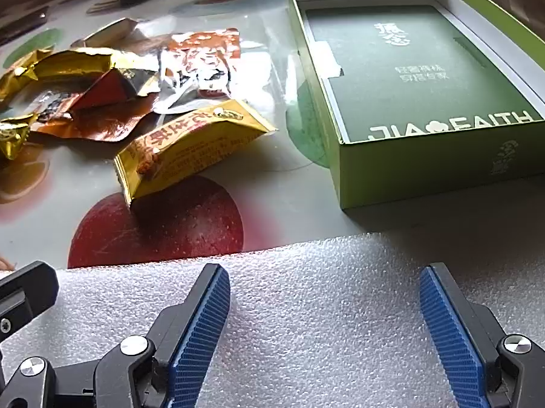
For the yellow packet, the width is 2.7 cm.
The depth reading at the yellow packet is 16.0 cm.
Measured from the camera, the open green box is 21.6 cm away.
